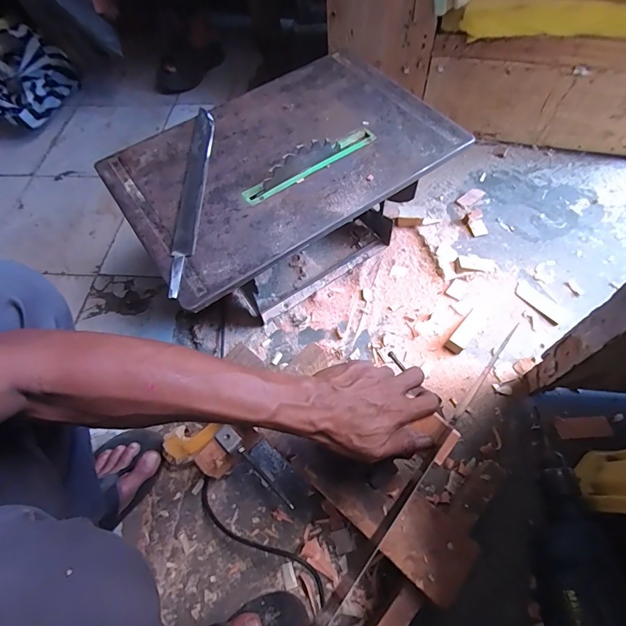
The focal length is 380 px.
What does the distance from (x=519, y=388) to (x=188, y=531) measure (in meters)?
0.56

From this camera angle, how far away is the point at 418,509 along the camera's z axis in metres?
0.45

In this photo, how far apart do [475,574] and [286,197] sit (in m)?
0.58

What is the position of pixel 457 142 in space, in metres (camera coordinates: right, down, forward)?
(0.219, -0.259, 0.570)

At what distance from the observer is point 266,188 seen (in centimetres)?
54.7

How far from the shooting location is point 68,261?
2.662 feet

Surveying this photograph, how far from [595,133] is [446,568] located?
93.5 centimetres

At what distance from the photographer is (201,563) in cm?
53.7

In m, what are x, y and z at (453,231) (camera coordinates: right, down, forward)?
(0.294, -0.170, 0.785)

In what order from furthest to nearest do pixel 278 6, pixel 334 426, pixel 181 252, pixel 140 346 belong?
pixel 278 6 → pixel 181 252 → pixel 334 426 → pixel 140 346

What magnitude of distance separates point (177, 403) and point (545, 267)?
71.3 centimetres

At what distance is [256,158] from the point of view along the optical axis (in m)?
0.57

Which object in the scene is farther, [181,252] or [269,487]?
[269,487]

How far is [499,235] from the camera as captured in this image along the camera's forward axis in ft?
2.53

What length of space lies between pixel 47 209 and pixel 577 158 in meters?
1.24

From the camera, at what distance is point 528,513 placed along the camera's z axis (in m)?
0.53

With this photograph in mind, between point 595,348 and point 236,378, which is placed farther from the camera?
point 595,348

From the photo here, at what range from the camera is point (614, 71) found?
0.74m

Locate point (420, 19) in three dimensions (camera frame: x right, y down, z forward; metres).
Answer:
(0.215, -0.589, 0.752)

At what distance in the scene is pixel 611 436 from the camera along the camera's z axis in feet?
1.82

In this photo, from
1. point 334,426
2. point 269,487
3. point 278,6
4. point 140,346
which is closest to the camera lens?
point 140,346

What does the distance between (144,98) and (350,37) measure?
608 mm

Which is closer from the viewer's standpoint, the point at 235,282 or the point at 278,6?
the point at 235,282
